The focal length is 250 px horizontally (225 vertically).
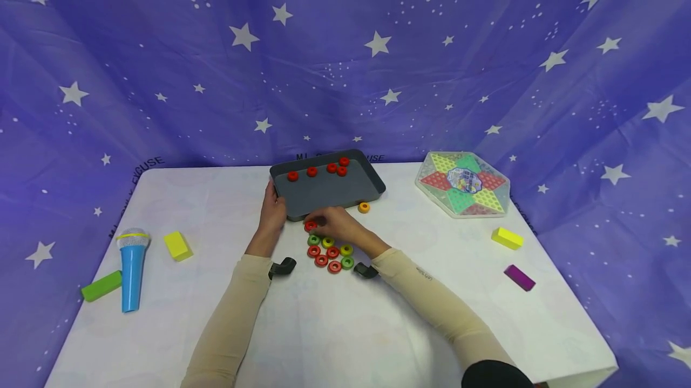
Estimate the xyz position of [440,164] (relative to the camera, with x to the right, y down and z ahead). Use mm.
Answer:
(292, -102, 753)

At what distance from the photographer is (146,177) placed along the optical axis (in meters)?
0.631

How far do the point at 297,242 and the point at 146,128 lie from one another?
0.456 meters

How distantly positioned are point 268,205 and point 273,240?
8.5cm

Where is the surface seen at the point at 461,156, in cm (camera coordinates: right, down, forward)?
(37.1, -13.3, 78.5)

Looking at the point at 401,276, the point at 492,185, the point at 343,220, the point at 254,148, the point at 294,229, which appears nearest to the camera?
the point at 401,276

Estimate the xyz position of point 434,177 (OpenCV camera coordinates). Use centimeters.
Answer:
(26.1, -5.4, 71.7)

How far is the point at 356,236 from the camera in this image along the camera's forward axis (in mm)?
474

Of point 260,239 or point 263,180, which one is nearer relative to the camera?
point 260,239

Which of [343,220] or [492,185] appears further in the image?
[492,185]

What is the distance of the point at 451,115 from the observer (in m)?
0.635

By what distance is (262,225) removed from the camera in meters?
0.492

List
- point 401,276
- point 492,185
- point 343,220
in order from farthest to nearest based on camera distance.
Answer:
1. point 492,185
2. point 343,220
3. point 401,276

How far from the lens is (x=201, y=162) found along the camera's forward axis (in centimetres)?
66.8

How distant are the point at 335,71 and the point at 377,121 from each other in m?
0.182

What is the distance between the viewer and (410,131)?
0.673 m

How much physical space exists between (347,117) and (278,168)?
22.8cm

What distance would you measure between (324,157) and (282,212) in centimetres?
24.4

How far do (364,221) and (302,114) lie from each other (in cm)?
32.5

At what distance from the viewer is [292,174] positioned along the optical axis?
0.659 meters

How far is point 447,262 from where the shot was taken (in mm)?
568

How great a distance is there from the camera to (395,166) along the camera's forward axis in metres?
0.753

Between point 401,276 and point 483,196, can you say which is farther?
point 483,196
